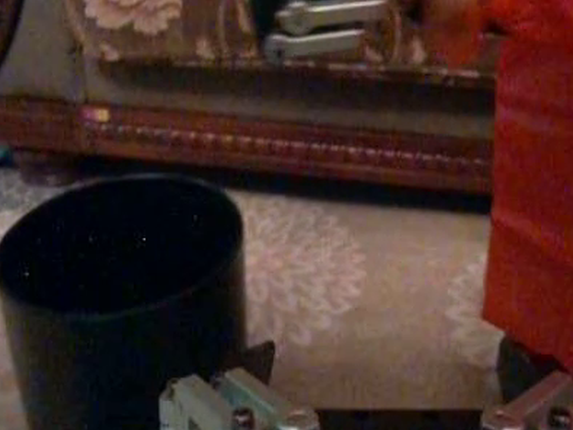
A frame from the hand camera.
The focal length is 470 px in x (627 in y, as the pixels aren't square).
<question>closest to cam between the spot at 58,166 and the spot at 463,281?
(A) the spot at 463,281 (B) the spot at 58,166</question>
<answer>A</answer>
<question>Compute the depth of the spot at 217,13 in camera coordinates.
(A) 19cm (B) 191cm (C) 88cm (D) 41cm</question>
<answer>C</answer>
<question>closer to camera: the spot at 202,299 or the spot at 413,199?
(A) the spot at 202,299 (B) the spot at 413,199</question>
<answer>A</answer>
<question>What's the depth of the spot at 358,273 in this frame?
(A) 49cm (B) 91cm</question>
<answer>B</answer>
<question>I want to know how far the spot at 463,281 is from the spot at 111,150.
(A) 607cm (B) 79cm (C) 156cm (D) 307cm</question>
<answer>B</answer>
